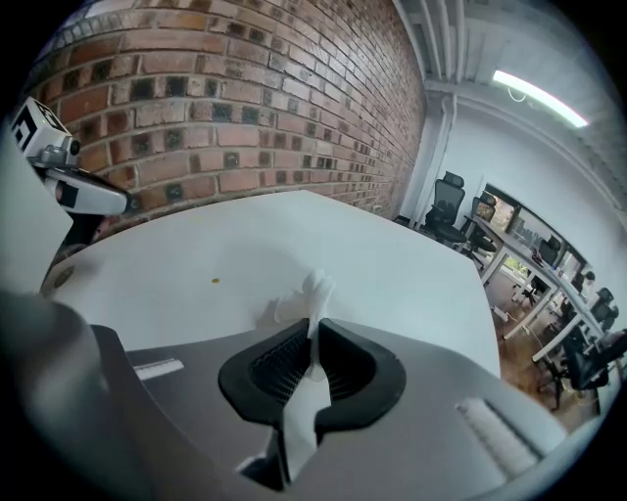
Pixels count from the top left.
Q: Is distance camera to the surface at (399, 182) smaller than 100 centimetres? Write 1 for yes and 0 for no.
A: 0
Q: how far between the surface at (255, 237) and the surface at (399, 182)
A: Roughly 224.5 centimetres
Q: Depth of the surface at (426, 264) from the viewer?
A: Roughly 22.4 centimetres
Q: Compute the depth of the surface at (393, 193) in camera coordinates.
A: Roughly 177.4 centimetres
Q: Estimate how far from the lens the surface at (341, 193) is.
A: Roughly 80.8 centimetres
Q: Between the surface at (255, 237) and the surface at (215, 272), which is at greater depth?
A: The surface at (255, 237)
Q: I want to know how far the surface at (426, 264) is from the surface at (341, 193).
A: Roughly 67.7 centimetres
